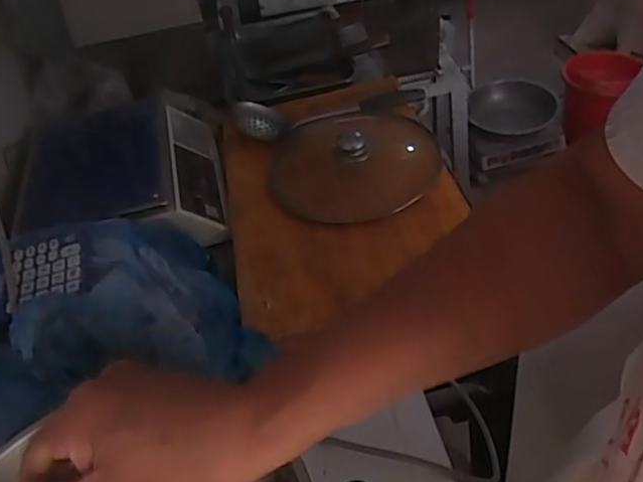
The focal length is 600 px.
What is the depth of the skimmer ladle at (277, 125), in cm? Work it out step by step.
Endpoints: (231, 115), (423, 99)
Physical size: about 36.3 cm
Apparent size = sqrt((423 - 231)^2 + (115 - 99)^2) = 193 px
Depth = focal length * physical size / apparent size = 600 * 36.3 / 193 = 112.8 cm
